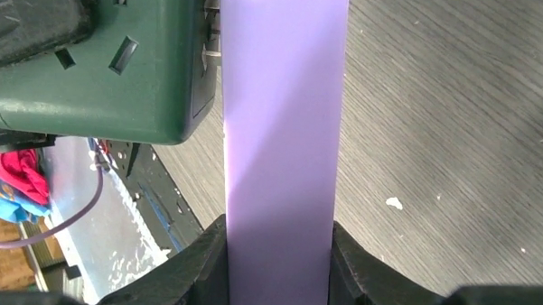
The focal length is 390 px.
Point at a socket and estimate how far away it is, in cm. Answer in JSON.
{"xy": [285, 138], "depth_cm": 10.1}
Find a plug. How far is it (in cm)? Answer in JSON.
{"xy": [90, 57], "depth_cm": 8.5}
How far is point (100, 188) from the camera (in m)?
0.54
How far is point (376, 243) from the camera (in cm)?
23.9
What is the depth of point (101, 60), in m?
0.09
